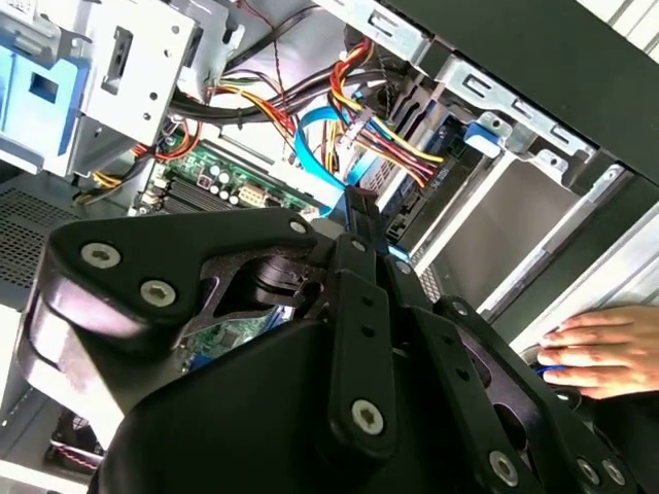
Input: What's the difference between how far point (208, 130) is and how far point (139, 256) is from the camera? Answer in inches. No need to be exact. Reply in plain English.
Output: Taking point (139, 256) as the reference, point (208, 130) is farther away by 10 inches.
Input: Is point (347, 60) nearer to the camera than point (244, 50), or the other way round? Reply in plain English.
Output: Looking at point (244, 50) and point (347, 60), the camera sits closer to point (347, 60).
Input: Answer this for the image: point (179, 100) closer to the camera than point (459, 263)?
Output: yes
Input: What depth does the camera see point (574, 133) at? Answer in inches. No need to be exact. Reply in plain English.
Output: Point (574, 133) appears at a camera distance of 7 inches.
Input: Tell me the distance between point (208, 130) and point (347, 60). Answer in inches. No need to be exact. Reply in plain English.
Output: A string stretched from point (208, 130) to point (347, 60) would measure 7 inches.
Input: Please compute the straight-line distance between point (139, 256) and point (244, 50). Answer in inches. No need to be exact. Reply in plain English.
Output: Going straight from point (139, 256) to point (244, 50) covers 11 inches.
